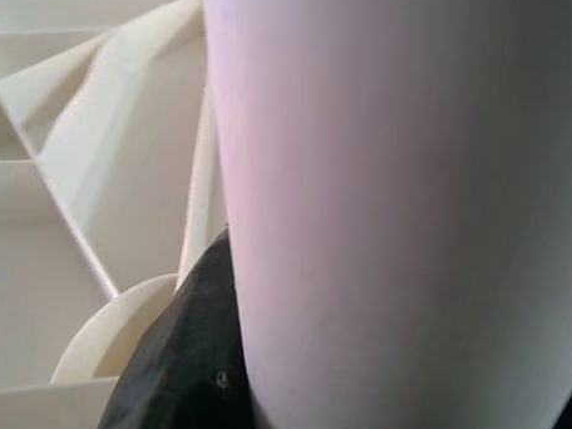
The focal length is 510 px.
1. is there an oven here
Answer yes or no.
no
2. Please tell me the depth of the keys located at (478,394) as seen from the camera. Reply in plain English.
I can't tell, because I don't see any keys.
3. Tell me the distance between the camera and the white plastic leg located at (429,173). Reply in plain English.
The white plastic leg located at (429,173) has a depth from the camera of 1.8 inches.
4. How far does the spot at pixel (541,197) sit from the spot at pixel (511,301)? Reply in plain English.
Measured in 3D, the distance from the spot at pixel (511,301) to the spot at pixel (541,197) is 0.5 inches.
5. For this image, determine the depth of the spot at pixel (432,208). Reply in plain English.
The spot at pixel (432,208) appears at a camera distance of 1.8 inches.
